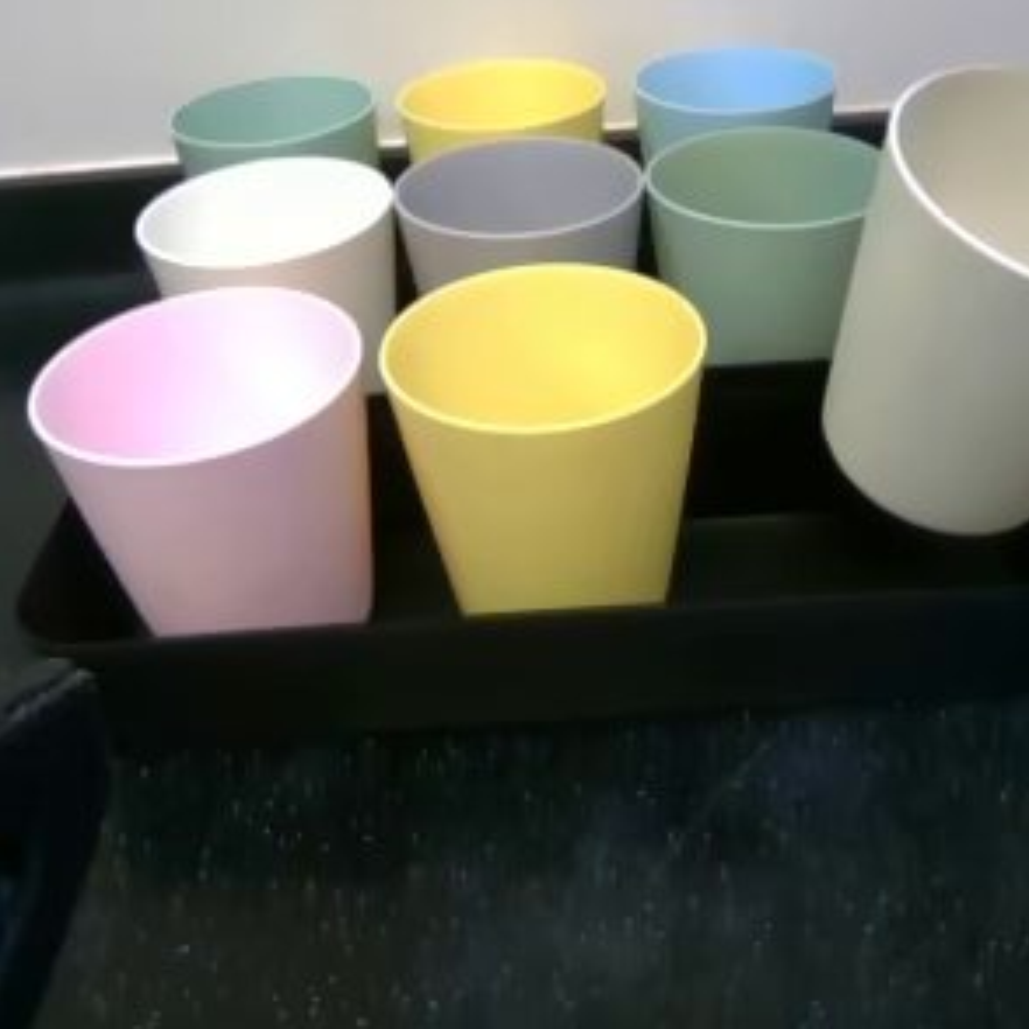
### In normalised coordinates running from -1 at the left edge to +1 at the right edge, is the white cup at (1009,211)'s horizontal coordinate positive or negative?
positive

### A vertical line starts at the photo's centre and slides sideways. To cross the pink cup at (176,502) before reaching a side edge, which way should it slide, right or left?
left

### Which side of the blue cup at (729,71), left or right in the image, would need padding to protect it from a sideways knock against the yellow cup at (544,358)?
left

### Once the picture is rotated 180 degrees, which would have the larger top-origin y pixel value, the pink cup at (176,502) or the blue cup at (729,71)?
the blue cup

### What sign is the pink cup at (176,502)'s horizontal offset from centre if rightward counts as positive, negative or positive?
negative

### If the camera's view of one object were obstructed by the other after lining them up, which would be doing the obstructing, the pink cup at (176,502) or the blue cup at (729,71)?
the pink cup

